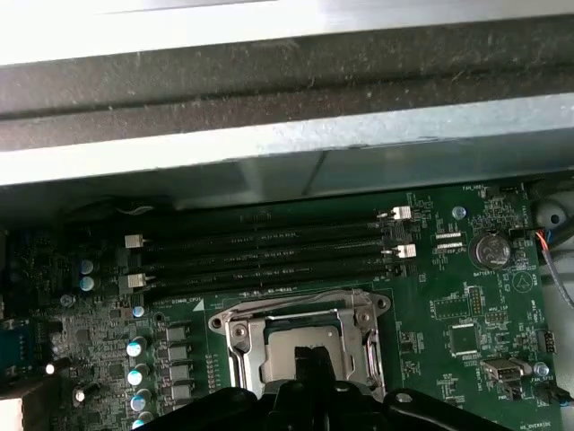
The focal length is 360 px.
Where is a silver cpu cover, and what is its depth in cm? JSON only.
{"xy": [264, 331], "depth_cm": 19.4}
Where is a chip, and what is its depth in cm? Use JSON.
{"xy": [463, 334], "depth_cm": 20.3}
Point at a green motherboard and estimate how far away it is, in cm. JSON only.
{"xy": [144, 280], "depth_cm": 18.5}
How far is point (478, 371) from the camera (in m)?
0.20
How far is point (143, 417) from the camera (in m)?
0.19
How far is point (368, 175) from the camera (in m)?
0.15
